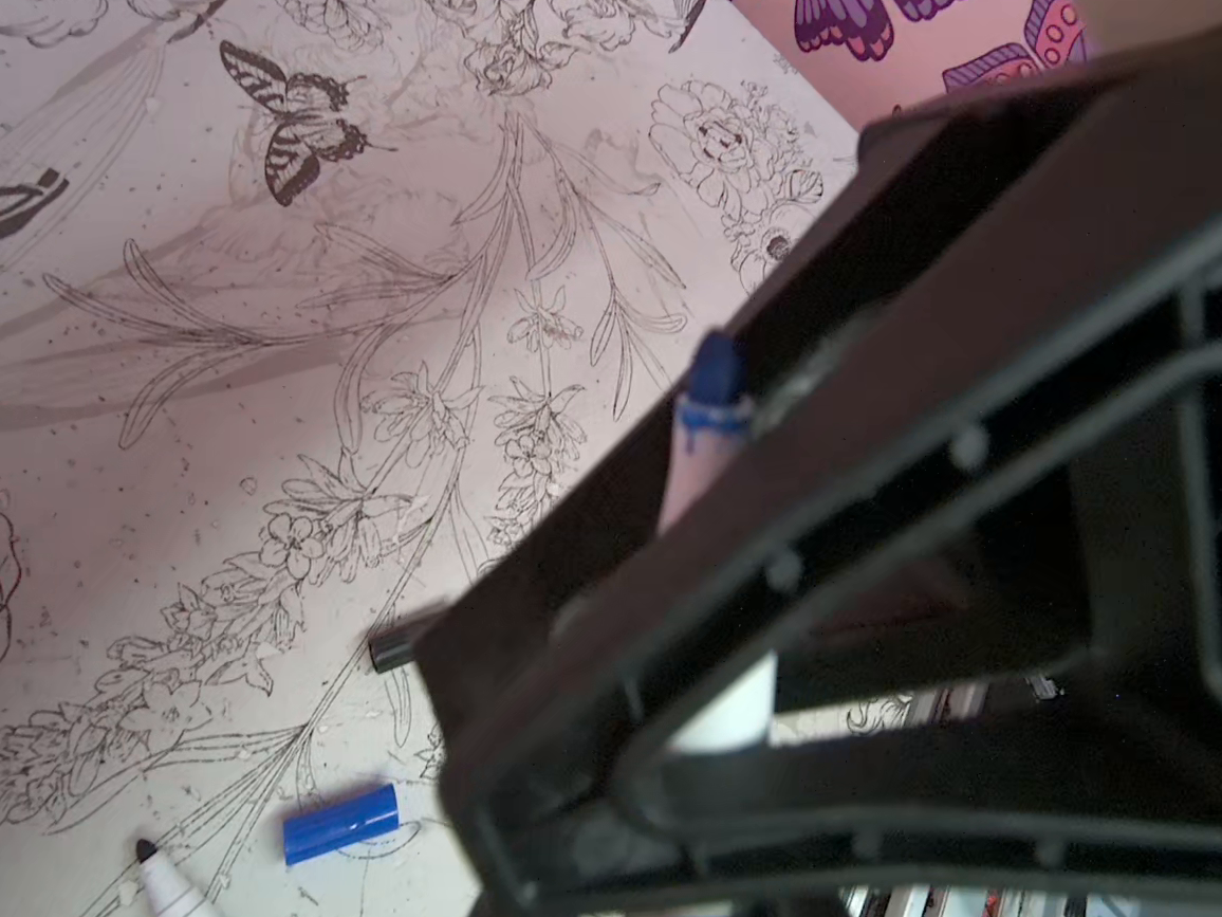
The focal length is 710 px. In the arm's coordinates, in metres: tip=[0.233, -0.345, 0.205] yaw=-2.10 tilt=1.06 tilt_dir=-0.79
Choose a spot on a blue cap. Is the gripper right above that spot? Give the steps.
Blue cap: at (363, 819)
Where the gripper would land: (411, 845)
Error right in the picture ≈ -0.018 m
Error up in the picture ≈ 0.007 m
Picture right, in the arm's axes = (cos(yaw), sin(yaw)) = (cos(-2.10), sin(-2.10)) = (-0.505, -0.863)
Picture up, in the arm's axes = (-sin(yaw), cos(yaw)) = (0.863, -0.505)
Move = error right × picture right + error up × picture up = -0.018 × (-0.505, -0.863) + 0.007 × (0.863, -0.505) = (0.015, 0.012) m
Goal = tip + move = (0.233, -0.345) + (0.015, 0.012) = (0.248, -0.333) m
Length of the move = √(0.015² + 0.012²) = 0.019 m
Lined up (within 0.02 m)? 0.019 < 0.02, so yes
